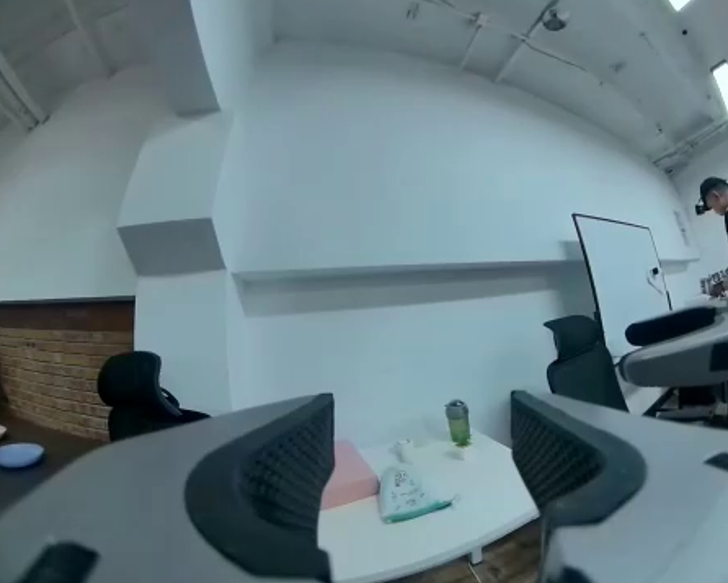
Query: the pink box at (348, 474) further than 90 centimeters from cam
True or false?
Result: False
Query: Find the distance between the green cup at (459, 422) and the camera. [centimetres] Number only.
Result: 82
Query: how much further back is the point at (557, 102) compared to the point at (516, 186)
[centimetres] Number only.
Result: 27
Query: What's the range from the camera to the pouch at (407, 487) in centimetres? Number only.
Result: 56
